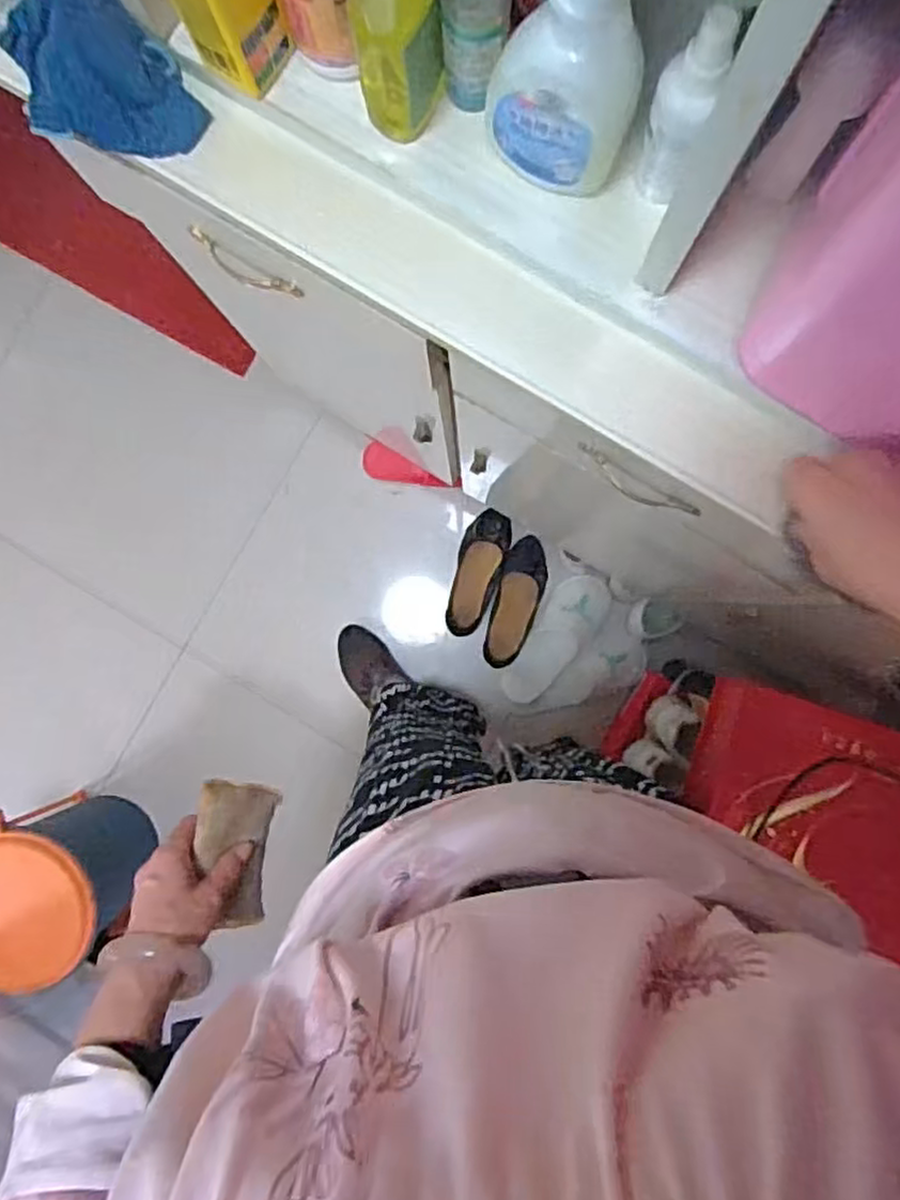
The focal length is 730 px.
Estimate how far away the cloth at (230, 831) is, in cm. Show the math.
Endpoints: (243, 783), (221, 928)
Physical size: about 12.2 cm
Size in the image = sqrt((243 - 221)^2 + (928 - 783)^2) = 147 px
Distance = focal length * physical size / size in the image = 730 * 12.2 / 147 = 60.6 cm
